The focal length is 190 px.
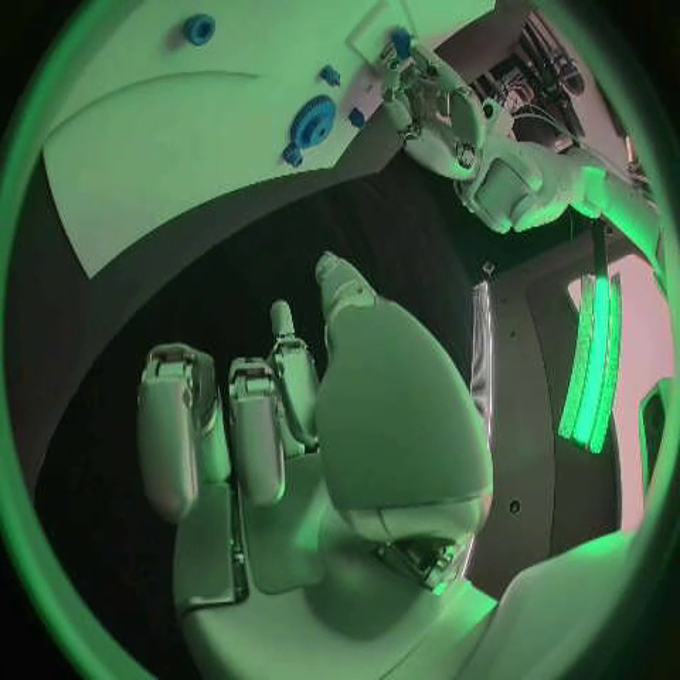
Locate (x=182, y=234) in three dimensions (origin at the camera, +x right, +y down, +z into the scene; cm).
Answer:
(-17.2, -9.5, 16.0)

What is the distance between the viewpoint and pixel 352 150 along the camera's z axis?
0.332 metres

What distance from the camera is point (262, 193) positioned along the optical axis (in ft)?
0.788

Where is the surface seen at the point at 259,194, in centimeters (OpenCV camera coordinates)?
(-11.1, -17.2, 23.7)

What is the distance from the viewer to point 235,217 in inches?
9.10

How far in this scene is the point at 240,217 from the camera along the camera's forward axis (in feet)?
0.794

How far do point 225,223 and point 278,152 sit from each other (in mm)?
108

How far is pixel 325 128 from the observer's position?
6.62 inches

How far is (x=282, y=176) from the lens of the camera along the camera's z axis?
0.243 meters

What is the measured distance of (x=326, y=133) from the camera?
0.586 feet

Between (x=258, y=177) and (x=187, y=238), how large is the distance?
0.105 metres

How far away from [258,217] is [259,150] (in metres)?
0.143

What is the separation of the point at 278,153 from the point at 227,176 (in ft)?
0.227

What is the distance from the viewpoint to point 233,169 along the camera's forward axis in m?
0.147

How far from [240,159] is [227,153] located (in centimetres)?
2.0

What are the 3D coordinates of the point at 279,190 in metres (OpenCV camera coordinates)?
(-0.092, -0.198, 0.271)

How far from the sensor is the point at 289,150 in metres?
0.181
